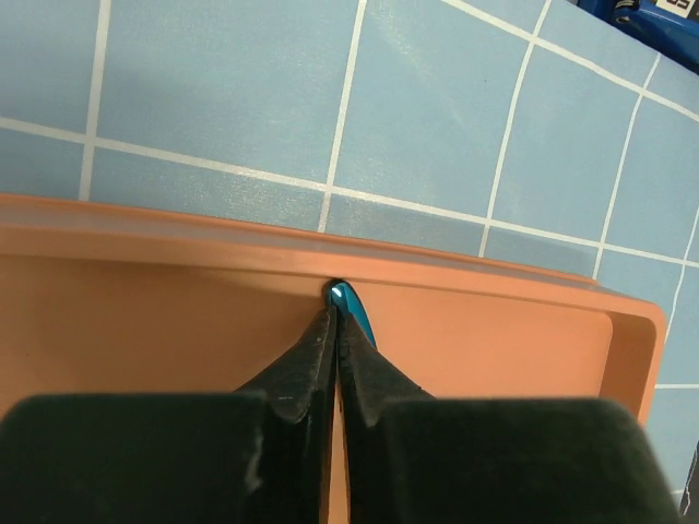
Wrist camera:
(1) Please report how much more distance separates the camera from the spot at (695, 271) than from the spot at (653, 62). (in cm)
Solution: roughly 5.0 cm
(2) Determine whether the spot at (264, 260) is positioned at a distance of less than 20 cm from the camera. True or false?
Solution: true
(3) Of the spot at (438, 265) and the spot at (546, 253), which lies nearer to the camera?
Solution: the spot at (438, 265)
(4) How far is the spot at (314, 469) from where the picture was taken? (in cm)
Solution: roughly 6.1 cm
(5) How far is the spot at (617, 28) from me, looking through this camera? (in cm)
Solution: roughly 20.8 cm
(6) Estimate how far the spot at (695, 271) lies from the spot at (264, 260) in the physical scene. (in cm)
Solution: roughly 28.8 cm
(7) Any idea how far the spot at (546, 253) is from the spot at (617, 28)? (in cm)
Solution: roughly 11.5 cm
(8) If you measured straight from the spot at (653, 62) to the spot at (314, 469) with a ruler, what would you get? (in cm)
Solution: roughly 26.7 cm
